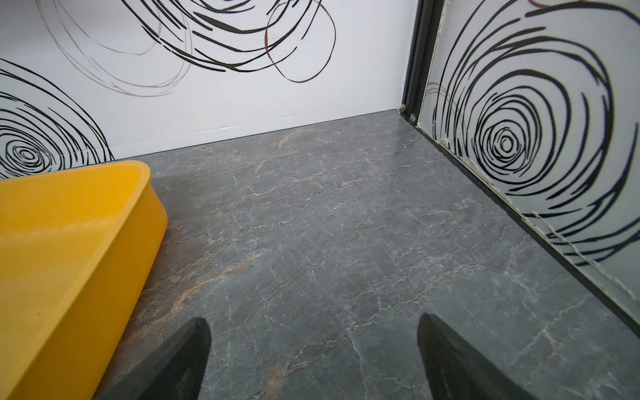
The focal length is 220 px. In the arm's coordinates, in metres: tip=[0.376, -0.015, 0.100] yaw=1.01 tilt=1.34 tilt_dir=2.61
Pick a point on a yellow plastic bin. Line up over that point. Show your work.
Yellow plastic bin: pixel (83, 220)
Going straight down, the gripper lands at: (323, 385)
Offset right in the picture ≈ -0.291 m
Offset up in the picture ≈ 0.159 m
Picture right, in the arm's axes = (cos(yaw), sin(yaw)) = (cos(1.01), sin(1.01)) = (0.532, 0.847)
Picture up, in the arm's axes = (-sin(yaw), cos(yaw)) = (-0.847, 0.532)
Move = offset right × picture right + offset up × picture up = -0.291 × (0.532, 0.847) + 0.159 × (-0.847, 0.532) = (-0.289, -0.162) m
New position = tip + move = (0.376, -0.015) + (-0.289, -0.162) = (0.087, -0.177) m
Distance to move = √((-0.289)² + (-0.162)²) = 0.331 m
Lined up before moving (within 0.02 m)? 0.331 ≥ 0.02, so no
